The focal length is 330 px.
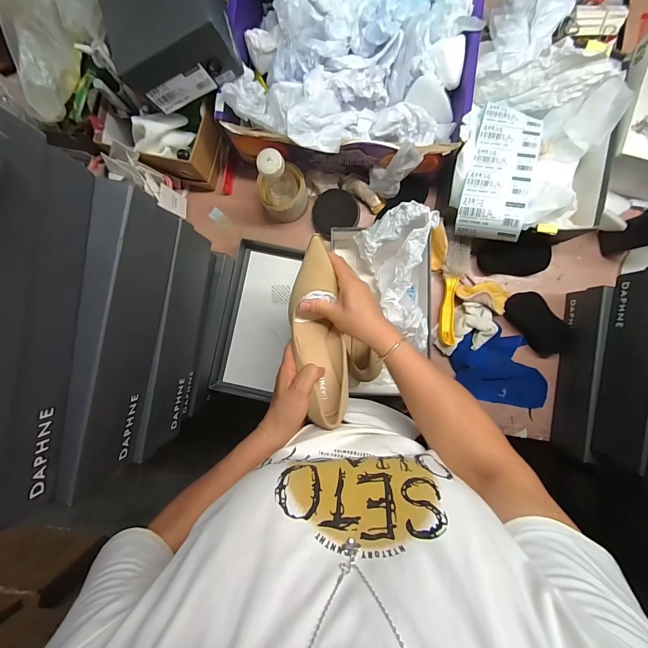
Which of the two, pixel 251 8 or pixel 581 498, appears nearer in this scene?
pixel 251 8

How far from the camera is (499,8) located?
0.555 metres

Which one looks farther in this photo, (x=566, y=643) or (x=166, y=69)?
(x=166, y=69)

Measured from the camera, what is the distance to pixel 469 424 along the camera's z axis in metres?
0.369

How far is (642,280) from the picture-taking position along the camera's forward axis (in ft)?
1.606

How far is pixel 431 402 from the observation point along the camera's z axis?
0.395 metres

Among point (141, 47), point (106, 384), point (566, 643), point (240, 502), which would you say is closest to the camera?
point (566, 643)

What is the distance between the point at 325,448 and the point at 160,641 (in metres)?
0.204

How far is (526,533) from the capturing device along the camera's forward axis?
0.857 feet

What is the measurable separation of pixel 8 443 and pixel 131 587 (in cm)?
13.8

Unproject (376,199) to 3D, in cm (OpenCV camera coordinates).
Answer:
(10.0, -23.9, 62.9)

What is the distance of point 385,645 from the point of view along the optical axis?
0.178m

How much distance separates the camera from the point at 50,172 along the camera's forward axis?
24.8cm

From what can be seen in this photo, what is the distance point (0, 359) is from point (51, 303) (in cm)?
5.4

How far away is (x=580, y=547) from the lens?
0.252 meters

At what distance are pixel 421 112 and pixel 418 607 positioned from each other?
612 mm

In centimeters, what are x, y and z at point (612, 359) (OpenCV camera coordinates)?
(45.9, 5.6, 51.9)

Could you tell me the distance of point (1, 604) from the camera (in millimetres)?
910

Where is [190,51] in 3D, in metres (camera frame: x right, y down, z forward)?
(-0.187, -0.380, 0.455)

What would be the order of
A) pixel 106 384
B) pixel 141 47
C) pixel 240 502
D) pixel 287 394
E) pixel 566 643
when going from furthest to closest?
pixel 141 47
pixel 287 394
pixel 106 384
pixel 240 502
pixel 566 643

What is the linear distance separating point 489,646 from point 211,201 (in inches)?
29.15

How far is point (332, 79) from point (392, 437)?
1.809 ft

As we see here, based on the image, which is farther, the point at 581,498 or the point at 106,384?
the point at 581,498
